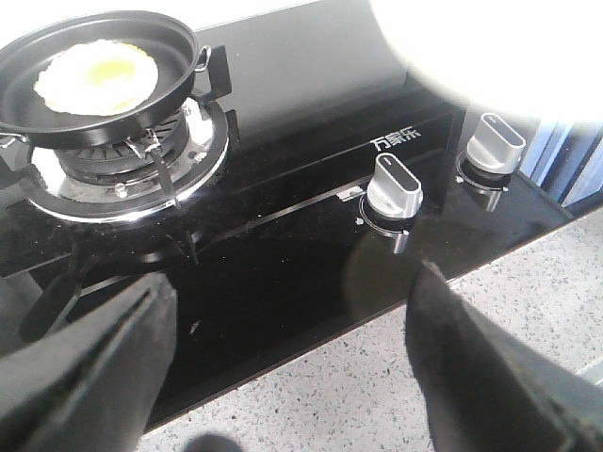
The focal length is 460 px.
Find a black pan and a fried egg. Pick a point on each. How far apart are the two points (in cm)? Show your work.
Black pan: pixel (168, 41), depth ≈ 38.3 cm
Fried egg: pixel (101, 77), depth ≈ 35.1 cm
Difference across the image ≈ 5.6 cm
Depth difference = 38.3 - 35.1 = 3.2 cm
Straight-line distance = sqrt(difference across the image^2 + depth difference^2) = sqrt(5.6^2 + 3.2^2) = 6.4 cm
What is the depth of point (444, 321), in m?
0.09
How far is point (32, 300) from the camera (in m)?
0.31
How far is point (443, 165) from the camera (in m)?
0.38
